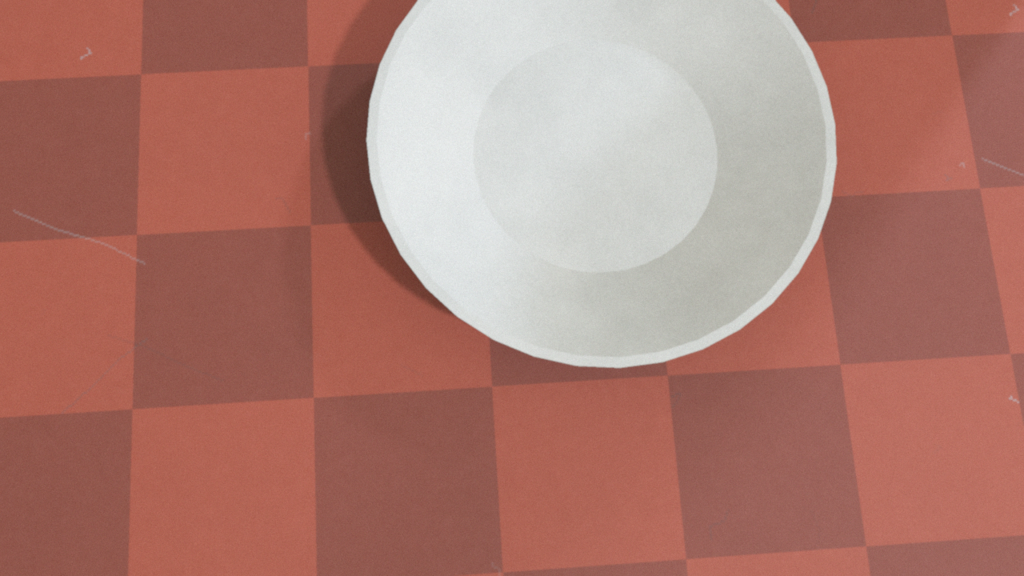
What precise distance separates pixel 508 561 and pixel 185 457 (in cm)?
10.3

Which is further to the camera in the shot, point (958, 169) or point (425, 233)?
point (958, 169)

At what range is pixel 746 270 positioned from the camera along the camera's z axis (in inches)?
9.33

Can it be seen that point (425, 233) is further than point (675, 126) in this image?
No

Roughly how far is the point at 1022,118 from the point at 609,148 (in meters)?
0.143

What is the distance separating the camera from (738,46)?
253 millimetres

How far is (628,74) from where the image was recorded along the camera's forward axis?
0.857ft

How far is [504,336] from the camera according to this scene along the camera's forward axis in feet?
0.742

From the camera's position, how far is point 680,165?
10.06 inches

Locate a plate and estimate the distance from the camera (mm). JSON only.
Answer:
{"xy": [602, 168], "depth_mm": 255}

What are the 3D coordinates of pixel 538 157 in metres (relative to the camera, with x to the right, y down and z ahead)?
(0.009, -0.043, 0.255)

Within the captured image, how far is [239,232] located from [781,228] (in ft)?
0.560

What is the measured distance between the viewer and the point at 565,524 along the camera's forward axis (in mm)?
237

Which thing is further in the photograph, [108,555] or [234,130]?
[234,130]

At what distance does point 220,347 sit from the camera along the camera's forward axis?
245 mm

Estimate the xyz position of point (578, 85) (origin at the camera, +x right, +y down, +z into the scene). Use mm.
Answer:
(22, -67, 260)

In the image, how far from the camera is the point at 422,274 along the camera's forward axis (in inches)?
9.01

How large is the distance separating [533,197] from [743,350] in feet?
0.272
